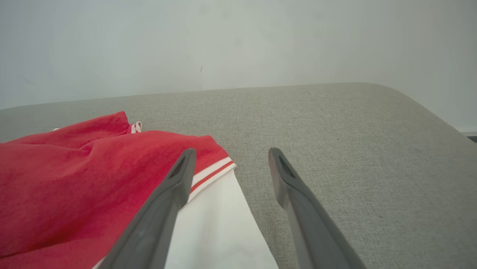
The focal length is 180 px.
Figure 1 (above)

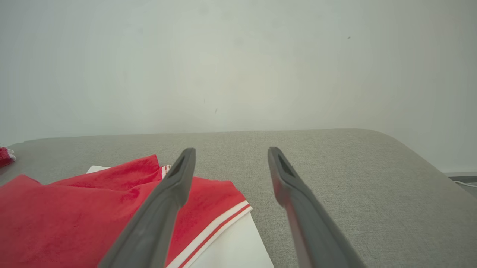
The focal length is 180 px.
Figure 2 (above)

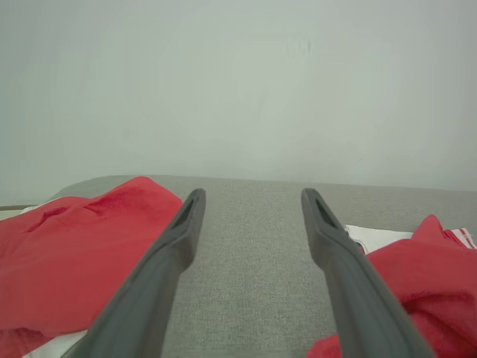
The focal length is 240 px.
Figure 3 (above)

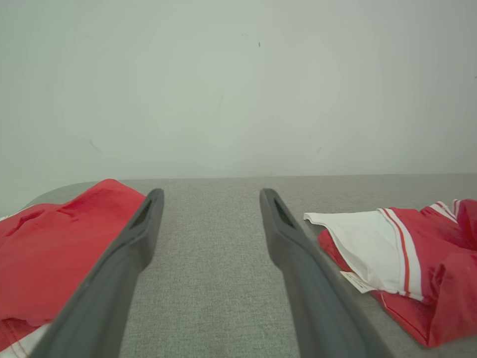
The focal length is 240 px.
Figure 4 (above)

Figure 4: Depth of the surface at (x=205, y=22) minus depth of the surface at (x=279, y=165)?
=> -0.166 m
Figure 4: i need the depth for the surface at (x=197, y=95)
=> 0.539 m
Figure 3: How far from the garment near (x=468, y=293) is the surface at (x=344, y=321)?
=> 0.154 m
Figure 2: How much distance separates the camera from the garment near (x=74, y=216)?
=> 0.164 m
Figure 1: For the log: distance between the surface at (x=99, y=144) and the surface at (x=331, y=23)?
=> 0.527 m
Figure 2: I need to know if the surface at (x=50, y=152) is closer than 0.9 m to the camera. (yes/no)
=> yes
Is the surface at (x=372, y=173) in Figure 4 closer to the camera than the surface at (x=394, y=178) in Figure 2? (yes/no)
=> no
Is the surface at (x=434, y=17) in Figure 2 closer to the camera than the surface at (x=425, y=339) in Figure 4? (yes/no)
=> no
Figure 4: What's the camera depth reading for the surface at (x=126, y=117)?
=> 0.530 m
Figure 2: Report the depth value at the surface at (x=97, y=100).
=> 0.586 m
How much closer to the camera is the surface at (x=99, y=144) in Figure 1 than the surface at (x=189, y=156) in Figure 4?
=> 0.433 m
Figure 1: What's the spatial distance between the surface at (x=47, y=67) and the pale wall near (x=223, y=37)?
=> 0.535 m
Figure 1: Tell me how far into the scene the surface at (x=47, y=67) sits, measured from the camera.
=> 0.518 m
